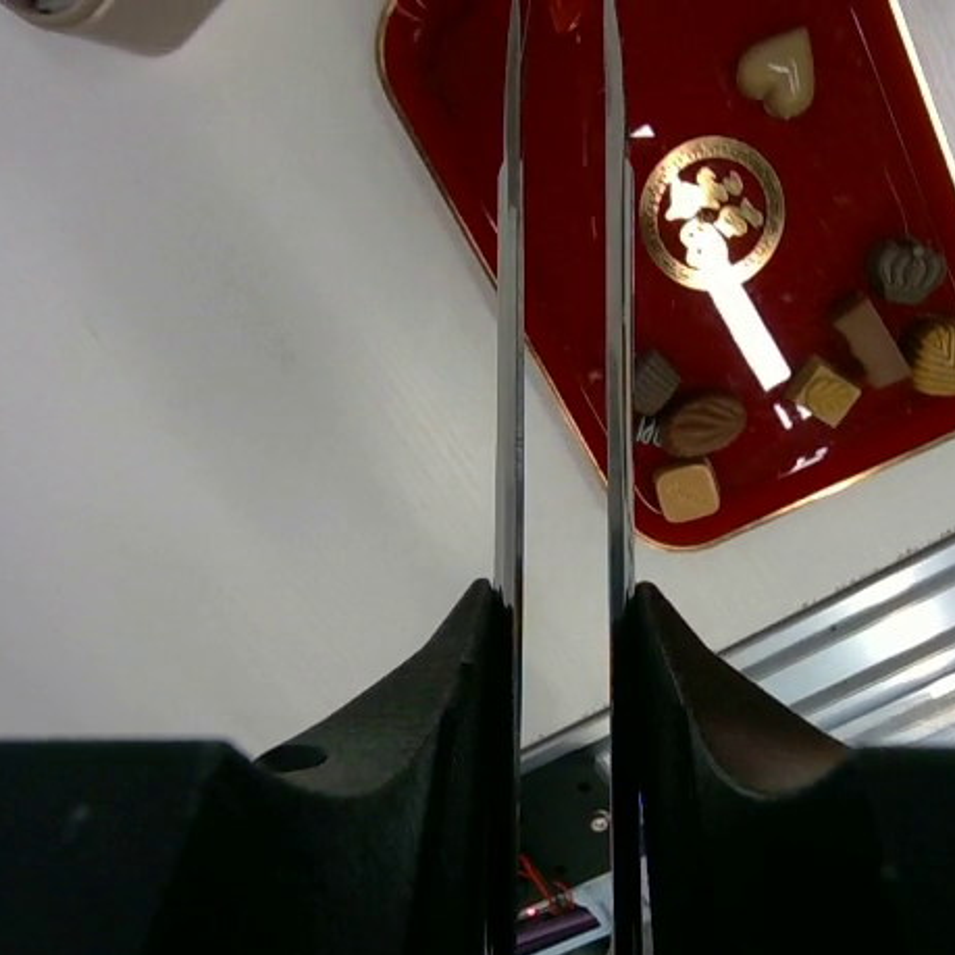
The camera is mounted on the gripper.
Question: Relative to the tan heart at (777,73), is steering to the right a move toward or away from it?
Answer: toward

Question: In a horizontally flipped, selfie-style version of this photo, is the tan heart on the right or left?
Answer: left

